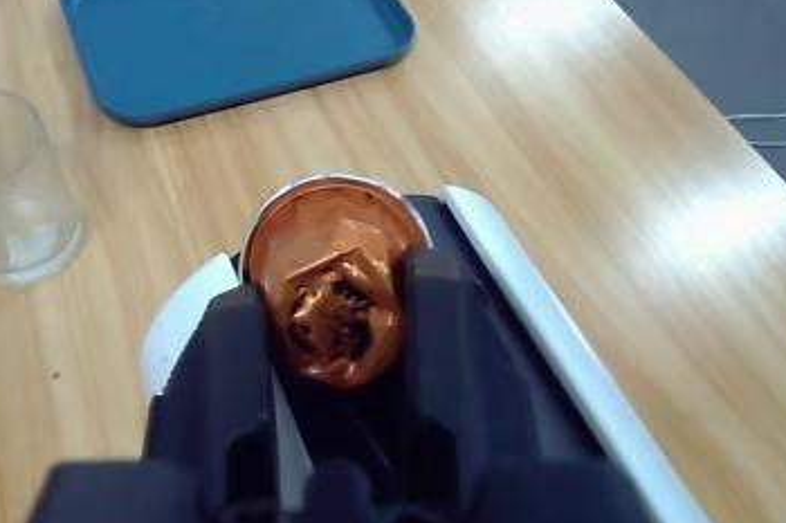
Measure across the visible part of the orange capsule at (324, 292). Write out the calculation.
Actual span: about 3.7 cm
Edges: (306, 377), (350, 178)
Apparent span = sqrt((350 - 306)^2 + (377 - 178)^2) = 204 px
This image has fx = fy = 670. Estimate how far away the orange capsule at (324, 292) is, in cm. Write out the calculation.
Distance = focal length * actual span / apparent span = 670 * 3.7 / 204 = 12.2 cm
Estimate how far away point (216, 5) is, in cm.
50.4
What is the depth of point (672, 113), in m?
0.469
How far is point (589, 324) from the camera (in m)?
0.381
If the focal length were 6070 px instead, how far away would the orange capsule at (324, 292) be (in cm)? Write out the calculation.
Distance = focal length * actual span / apparent span = 6070 * 3.7 / 204 = 110.1 cm
